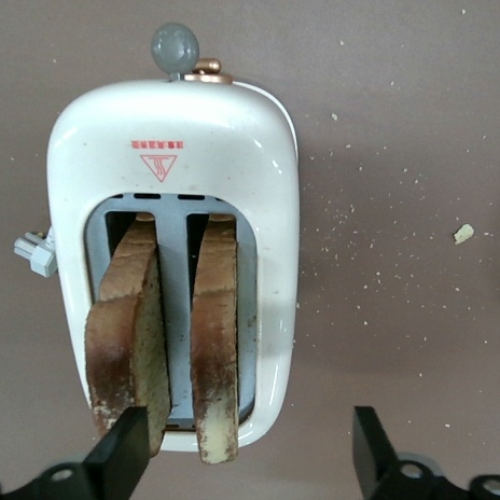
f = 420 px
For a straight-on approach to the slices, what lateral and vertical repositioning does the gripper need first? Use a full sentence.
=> The gripper is lined up with the slices once it moves 1.5 centimeters to the left and 3.7 centimeters up.
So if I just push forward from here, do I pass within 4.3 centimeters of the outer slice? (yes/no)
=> no
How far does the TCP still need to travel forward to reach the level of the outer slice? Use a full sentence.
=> The remaining forward travel before the fingers are even with the outer slice is 1.2 centimeters.
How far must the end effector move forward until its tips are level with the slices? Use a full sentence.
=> To be level with the slices, the gripper must still advance 0.9 centimeters.
